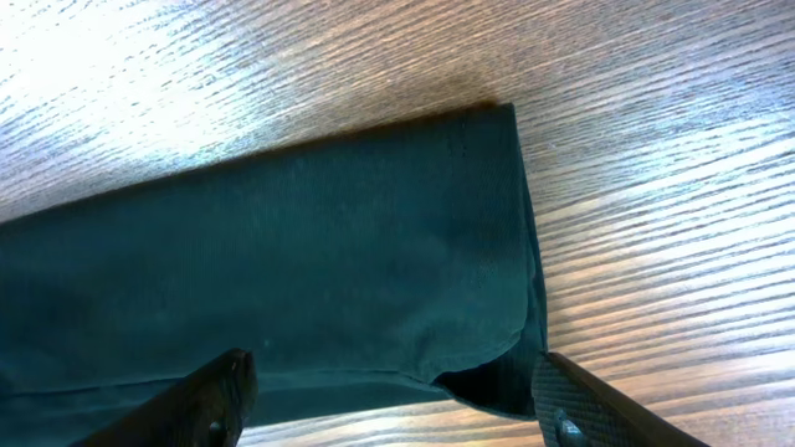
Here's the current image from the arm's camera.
remaining end effector advance to the fabric seen at [332, 255]? In cm, please. 7.7 centimeters
Determine the left-right offset of the fabric seen at [332, 255] from the fingertips. In cm, please. left 2.6 centimeters
